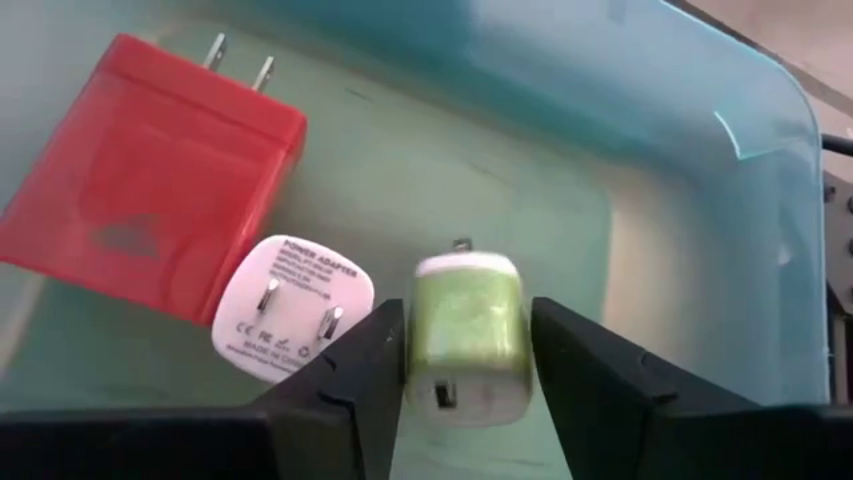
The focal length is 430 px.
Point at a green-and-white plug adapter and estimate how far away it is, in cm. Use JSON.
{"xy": [467, 334], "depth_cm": 9.3}
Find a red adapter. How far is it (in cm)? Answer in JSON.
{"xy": [141, 174], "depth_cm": 9.2}
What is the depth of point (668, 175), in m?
0.171
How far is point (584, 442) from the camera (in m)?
0.078
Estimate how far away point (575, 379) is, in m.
0.081
